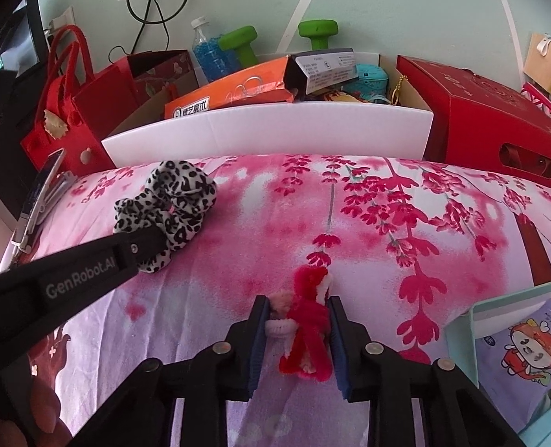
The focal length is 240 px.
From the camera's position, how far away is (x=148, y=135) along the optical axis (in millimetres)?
254

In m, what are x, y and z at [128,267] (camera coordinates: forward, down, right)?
(0.114, 0.023, -0.081)

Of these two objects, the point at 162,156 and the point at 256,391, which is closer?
the point at 256,391

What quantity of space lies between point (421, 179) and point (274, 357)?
0.572 feet

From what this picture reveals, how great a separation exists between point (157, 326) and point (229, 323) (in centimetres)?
4.9

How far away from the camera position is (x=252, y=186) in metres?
0.194

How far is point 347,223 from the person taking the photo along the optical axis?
0.509ft

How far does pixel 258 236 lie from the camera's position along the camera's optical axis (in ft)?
0.524

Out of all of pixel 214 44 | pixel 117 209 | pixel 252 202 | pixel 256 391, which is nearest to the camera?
pixel 256 391

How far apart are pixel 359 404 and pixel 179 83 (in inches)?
22.65

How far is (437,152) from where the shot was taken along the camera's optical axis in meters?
0.254

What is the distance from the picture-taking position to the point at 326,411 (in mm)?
87

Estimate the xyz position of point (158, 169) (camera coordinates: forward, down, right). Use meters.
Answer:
(0.139, -0.035, -0.074)

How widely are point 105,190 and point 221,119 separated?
16.5 centimetres

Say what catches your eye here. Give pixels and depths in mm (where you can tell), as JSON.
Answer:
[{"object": "orange box", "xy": [232, 96], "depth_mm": 227}, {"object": "red fuzzy hair tie", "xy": [308, 327]}, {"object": "pale green tray", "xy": [463, 327], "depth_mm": 78}, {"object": "white bin", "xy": [267, 131], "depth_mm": 227}, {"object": "red box", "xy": [499, 119]}]

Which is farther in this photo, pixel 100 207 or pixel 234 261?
pixel 100 207

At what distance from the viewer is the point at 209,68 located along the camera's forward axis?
1.348ft

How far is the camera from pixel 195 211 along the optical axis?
157 millimetres
